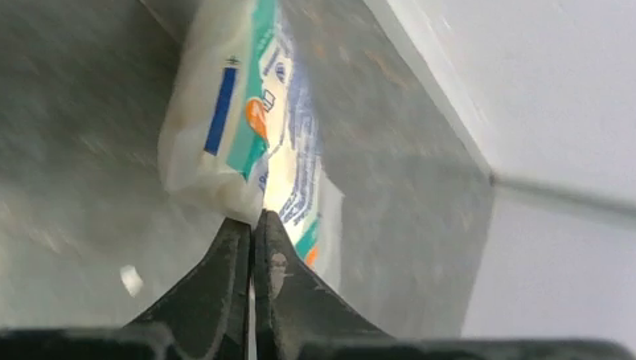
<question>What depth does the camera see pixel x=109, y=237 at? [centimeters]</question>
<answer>About 16.4 cm from the camera.</answer>
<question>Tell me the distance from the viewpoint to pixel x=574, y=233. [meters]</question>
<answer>0.755 m or so.</answer>
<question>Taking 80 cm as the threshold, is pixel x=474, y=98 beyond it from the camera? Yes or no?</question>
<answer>no</answer>
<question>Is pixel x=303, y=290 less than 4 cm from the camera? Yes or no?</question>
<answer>no</answer>
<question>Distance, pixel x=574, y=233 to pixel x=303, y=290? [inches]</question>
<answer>It comes to 29.0 in.</answer>
